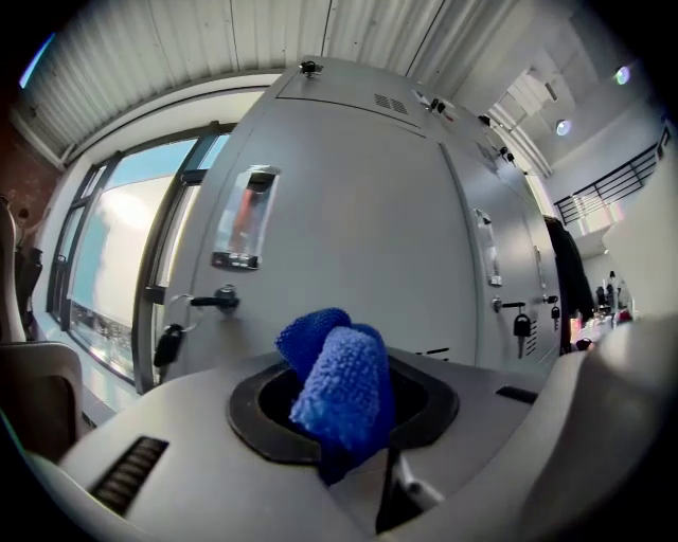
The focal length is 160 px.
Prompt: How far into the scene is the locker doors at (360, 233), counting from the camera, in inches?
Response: 5.6 inches

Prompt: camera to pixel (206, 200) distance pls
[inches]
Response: 4.7 inches

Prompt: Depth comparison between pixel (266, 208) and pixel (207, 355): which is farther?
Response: Pixel (266, 208)

